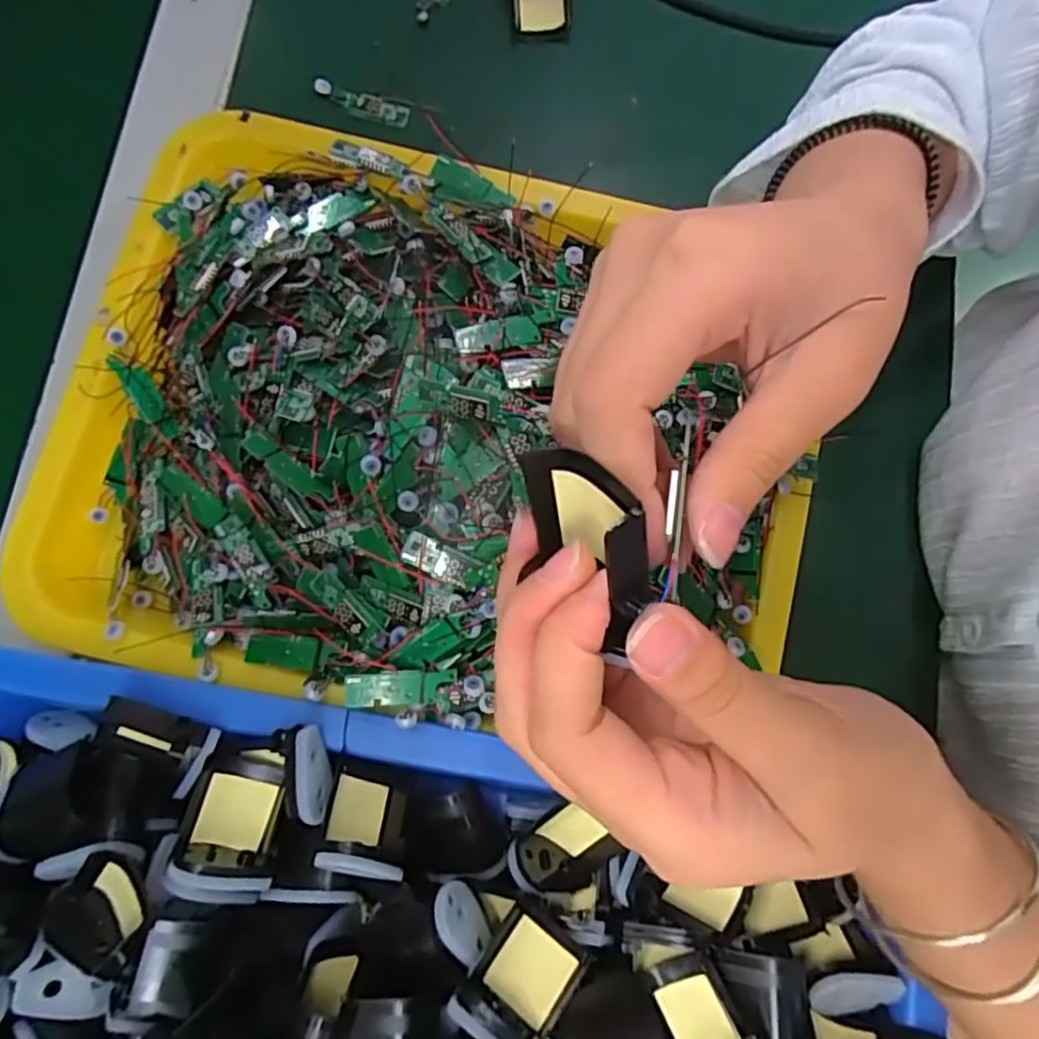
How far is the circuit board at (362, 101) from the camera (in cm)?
35.4
